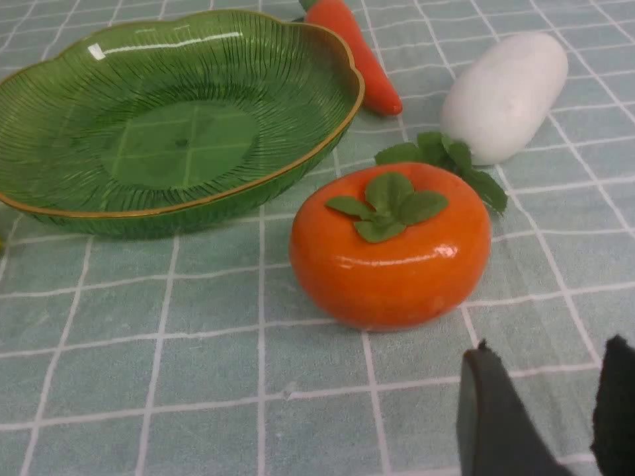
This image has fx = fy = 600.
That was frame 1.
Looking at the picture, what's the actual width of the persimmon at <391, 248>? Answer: Around 3.3 in, I'd say.
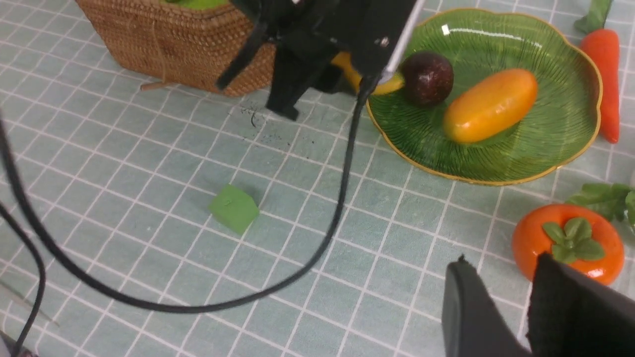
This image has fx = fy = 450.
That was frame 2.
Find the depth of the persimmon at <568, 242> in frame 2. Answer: About 15.3 in from the camera.
